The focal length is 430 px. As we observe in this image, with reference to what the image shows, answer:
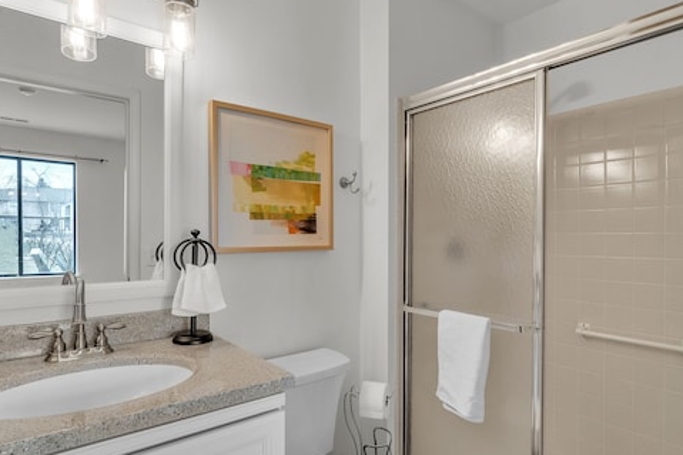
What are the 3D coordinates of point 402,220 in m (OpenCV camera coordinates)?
(0.28, -0.03, 1.96)

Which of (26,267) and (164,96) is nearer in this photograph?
(26,267)

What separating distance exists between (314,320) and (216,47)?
3.76 ft

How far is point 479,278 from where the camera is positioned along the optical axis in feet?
5.50

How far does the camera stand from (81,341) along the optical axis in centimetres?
123

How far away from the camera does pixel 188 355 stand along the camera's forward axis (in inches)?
49.3

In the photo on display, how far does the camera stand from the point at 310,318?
1.84m

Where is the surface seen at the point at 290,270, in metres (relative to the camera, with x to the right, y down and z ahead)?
(-0.22, 0.18, 1.79)

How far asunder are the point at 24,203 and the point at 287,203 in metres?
0.88

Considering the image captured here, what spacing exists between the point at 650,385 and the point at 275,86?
6.79 feet

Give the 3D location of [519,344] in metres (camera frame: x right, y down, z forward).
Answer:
(0.64, 0.42, 1.55)

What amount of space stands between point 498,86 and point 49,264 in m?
1.62

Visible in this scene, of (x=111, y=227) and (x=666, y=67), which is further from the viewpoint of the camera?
(x=666, y=67)

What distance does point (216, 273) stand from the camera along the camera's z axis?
1423mm

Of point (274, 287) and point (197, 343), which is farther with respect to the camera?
point (274, 287)

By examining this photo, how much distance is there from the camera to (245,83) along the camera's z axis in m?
1.67

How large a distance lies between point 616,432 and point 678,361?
44cm

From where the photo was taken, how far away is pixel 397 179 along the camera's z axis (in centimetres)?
197

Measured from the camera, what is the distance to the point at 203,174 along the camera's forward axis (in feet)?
5.10

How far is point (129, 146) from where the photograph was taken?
4.71 feet

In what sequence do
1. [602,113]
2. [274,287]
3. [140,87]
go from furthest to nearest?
[602,113], [274,287], [140,87]

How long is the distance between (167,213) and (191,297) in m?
0.32

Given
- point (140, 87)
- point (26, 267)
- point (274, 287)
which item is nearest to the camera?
point (26, 267)
